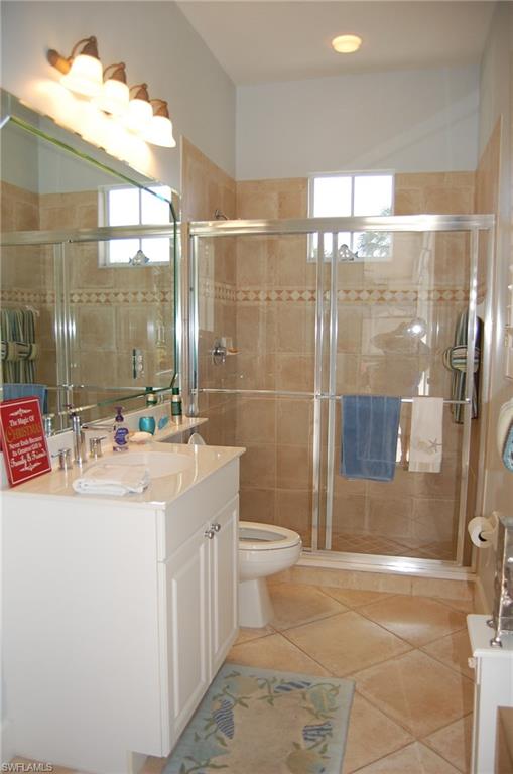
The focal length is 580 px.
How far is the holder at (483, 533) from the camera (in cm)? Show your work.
Opposite edges: (482, 516), (482, 549)
True size ≈ 13.0 cm
Size in pixels = 549 - 516 = 33 px
Distance from the camera = focal length × true size / size in pixels = 580 × 13.0 / 33 = 228.5 cm
